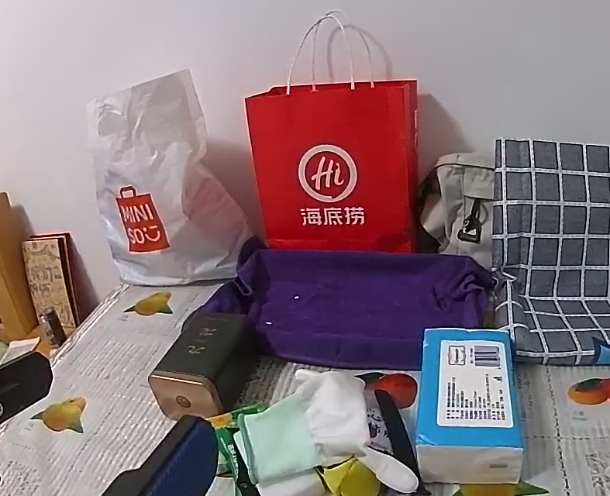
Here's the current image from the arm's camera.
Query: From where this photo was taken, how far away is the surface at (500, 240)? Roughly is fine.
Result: About 57 centimetres.
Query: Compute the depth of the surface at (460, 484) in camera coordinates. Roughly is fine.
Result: About 36 centimetres.
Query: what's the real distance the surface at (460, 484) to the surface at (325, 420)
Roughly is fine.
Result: About 13 centimetres.
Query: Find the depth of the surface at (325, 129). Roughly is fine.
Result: About 65 centimetres.
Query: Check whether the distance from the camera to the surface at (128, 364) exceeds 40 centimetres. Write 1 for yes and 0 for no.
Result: 1
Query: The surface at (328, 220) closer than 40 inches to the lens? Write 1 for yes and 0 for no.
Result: 1
